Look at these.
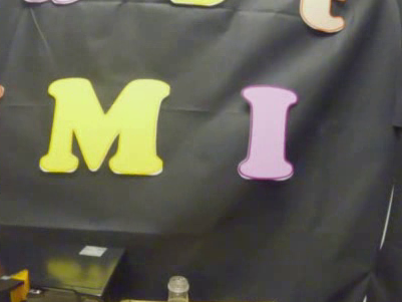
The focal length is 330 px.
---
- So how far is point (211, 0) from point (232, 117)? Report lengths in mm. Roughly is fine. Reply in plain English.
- About 444 millimeters, straight-line.
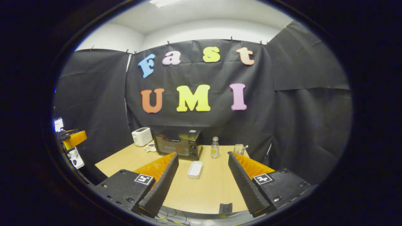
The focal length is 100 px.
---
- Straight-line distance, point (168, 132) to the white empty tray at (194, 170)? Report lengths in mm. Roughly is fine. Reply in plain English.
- Straight line: 405 millimeters.
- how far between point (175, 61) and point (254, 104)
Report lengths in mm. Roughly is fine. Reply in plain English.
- Approximately 1016 millimeters.
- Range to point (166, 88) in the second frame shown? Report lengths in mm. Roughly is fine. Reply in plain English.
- Somewhere near 1034 millimeters.
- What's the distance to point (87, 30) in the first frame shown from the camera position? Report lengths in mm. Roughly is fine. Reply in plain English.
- Looks like 879 millimeters.
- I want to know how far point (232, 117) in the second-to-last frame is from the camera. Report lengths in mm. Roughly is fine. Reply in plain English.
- About 907 millimeters from the camera.
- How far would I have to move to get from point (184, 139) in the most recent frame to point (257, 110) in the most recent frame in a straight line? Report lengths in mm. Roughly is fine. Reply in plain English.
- It comes to 793 millimeters.
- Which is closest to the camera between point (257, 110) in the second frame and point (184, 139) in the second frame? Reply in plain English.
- Should be point (184, 139) in the second frame.
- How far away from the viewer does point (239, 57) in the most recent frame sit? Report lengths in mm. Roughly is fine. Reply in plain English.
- Somewhere near 897 millimeters.
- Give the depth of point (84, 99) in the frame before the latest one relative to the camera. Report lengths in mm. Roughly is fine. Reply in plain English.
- I'd say 878 millimeters.
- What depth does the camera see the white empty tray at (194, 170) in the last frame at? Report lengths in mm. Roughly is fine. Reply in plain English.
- Maybe 543 millimeters.
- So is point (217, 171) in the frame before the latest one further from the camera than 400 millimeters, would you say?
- yes
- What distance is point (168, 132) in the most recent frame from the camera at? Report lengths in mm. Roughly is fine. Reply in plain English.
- About 792 millimeters from the camera.
